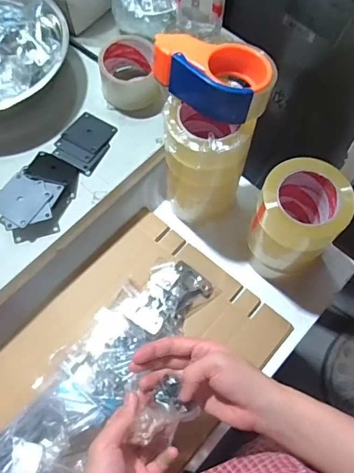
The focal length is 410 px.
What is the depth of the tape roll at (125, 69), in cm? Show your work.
Endpoints: (129, 35), (129, 112)
Physical size ≈ 11.6 cm
Size in pixels = 112 - 35 = 77 px
Depth = focal length · physical size / size in pixels = 410 · 11.6 / 77 = 61.8 cm
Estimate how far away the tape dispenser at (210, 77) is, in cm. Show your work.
Endpoints: (152, 66), (273, 88)
Physical size ≈ 14.6 cm
Size in pixels = √((273 - 152)² + (88 - 66)²) = 123 px
Depth = focal length · physical size / size in pixels = 410 · 14.6 / 123 = 48.7 cm
